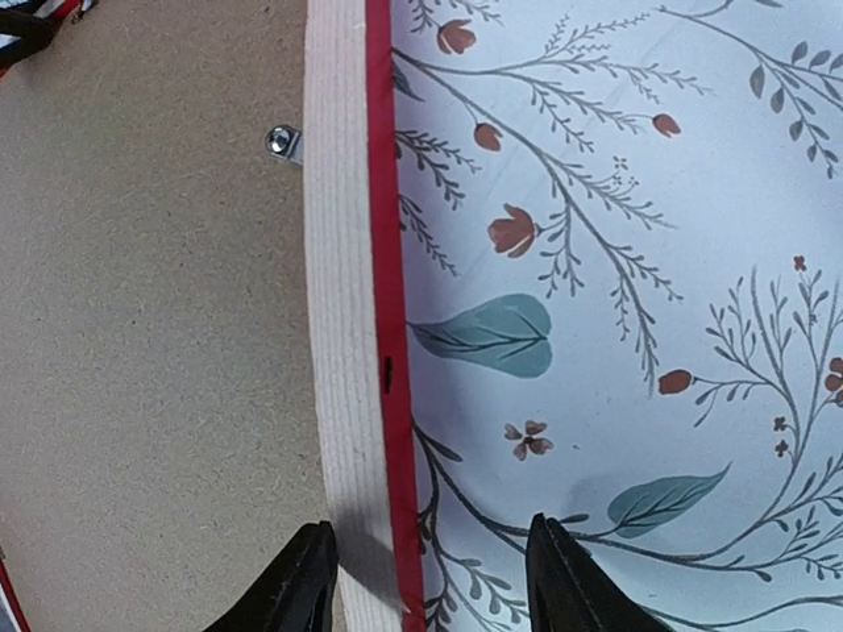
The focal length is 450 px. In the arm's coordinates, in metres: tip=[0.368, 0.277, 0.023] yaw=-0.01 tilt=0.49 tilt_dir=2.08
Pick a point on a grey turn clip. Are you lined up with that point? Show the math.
Grey turn clip: at (285, 144)
Going straight down, the gripper lands at: (445, 513)
Error right in the image ≈ -0.043 m
Error up in the image ≈ 0.102 m
Image right, in the arm's axes = (cos(yaw), sin(yaw)) = (cos(-0.01), sin(-0.01)) = (1.000, -0.010)
Image up, in the arm's axes = (-sin(yaw), cos(yaw)) = (0.010, 1.000)
Move = error right * image right + error up * image up = -0.043 * (1.000, -0.010) + 0.102 * (0.010, 1.000) = (-0.042, 0.102) m
Target = tip + move = (0.368, 0.277) + (-0.042, 0.102) = (0.326, 0.379) m
Distance to move = sqrt((-0.042)^2 + 0.102^2) = 0.110 m
Lined up (within 0.02 m)? 0.110 >= 0.02, so no
